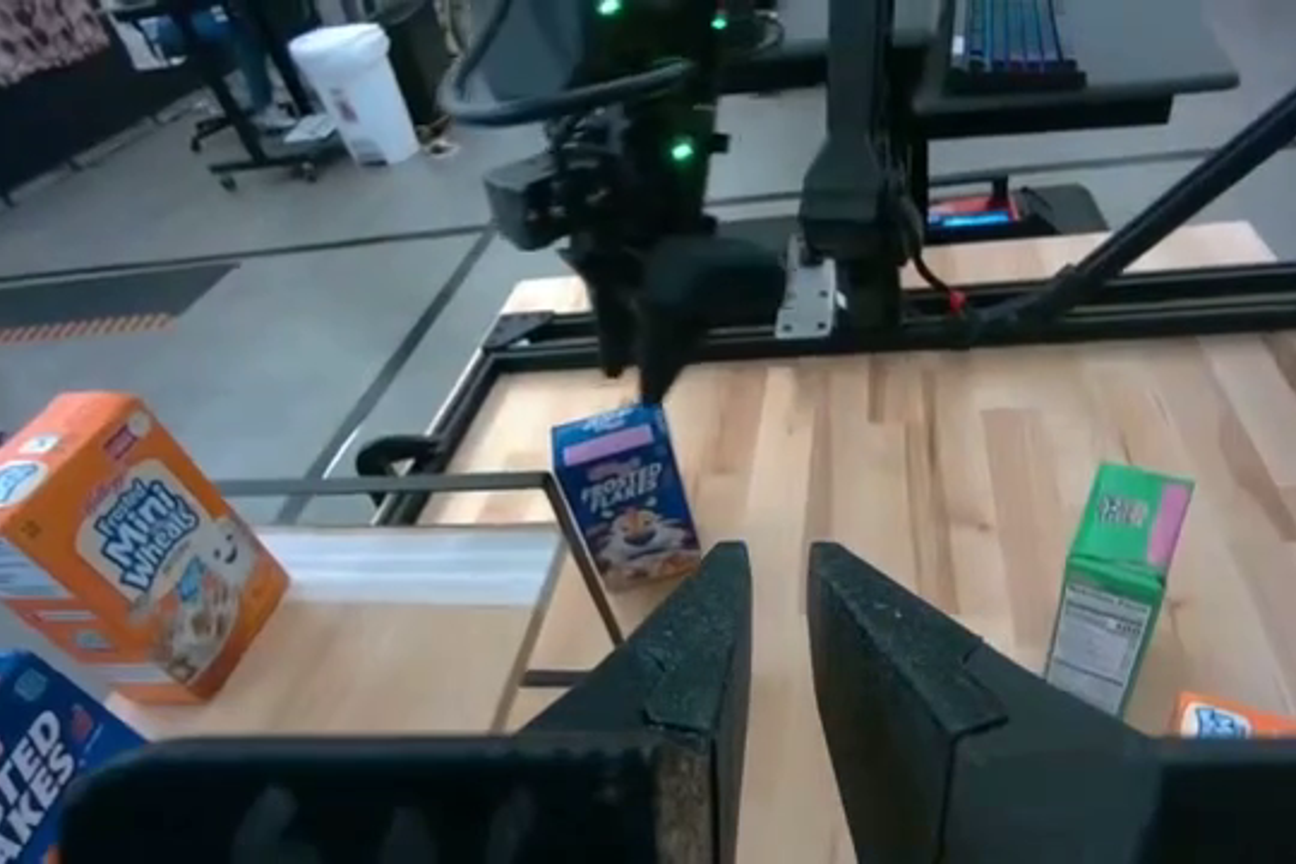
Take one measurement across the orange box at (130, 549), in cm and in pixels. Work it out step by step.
Physical size ~ 12.7 cm
Edges: (1, 447), (249, 643)
Apparent size = sqrt((249 - 1)**2 + (643 - 447)**2) = 316 px
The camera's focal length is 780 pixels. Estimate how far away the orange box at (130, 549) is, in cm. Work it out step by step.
Distance = focal length * physical size / apparent size = 780 * 12.7 / 316 = 31.3 cm
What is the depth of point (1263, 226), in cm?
218.4
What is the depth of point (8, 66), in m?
4.214
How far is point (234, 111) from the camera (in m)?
3.963
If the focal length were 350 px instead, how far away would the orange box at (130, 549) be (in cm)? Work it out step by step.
Distance = focal length * physical size / apparent size = 350 * 12.7 / 316 = 14.1 cm
